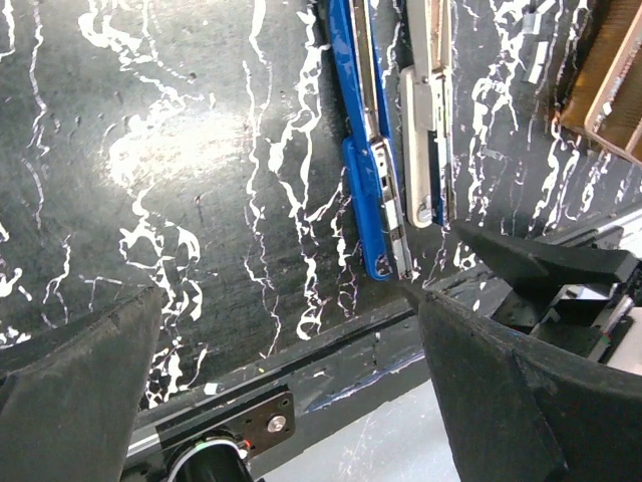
Q1. How far are the gripper fingertips from the stapler at (369, 151) in mm? Answer in a sentence.
A1. Distance is 208 millimeters.

